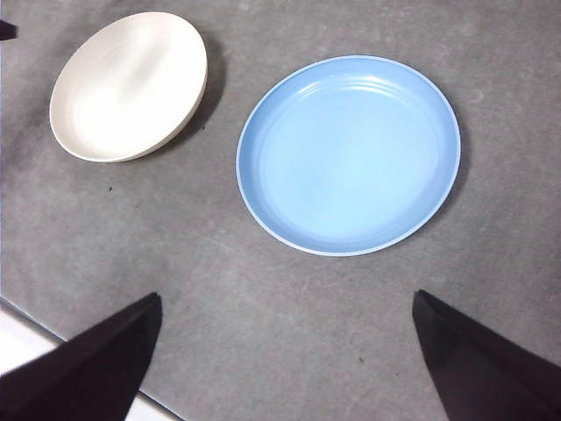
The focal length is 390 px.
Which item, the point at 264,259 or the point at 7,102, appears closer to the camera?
the point at 264,259

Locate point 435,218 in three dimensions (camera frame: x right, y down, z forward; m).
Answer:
(0.127, 0.008, 0.341)

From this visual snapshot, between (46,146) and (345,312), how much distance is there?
41.2cm

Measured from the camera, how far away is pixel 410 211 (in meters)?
0.336

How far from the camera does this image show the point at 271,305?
13.71 inches

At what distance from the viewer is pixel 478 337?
91 millimetres

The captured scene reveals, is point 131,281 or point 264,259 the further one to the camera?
point 131,281

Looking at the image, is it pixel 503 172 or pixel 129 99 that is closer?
pixel 503 172

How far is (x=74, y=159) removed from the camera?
0.468 metres

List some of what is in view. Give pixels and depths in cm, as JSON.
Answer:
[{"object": "white plate", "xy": [127, 83], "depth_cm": 48.0}, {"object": "blue plate", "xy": [351, 153], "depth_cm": 37.7}]

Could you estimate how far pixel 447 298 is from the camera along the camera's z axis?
31.6 centimetres

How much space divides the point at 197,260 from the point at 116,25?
1.068 feet

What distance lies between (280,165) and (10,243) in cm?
31.9

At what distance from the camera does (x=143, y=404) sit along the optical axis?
1.132 feet

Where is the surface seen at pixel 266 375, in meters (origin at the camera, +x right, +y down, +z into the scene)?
(-0.018, 0.138, 0.328)

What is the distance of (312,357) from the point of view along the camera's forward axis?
1.065ft

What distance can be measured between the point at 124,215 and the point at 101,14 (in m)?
0.319

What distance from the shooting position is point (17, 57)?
1.844ft
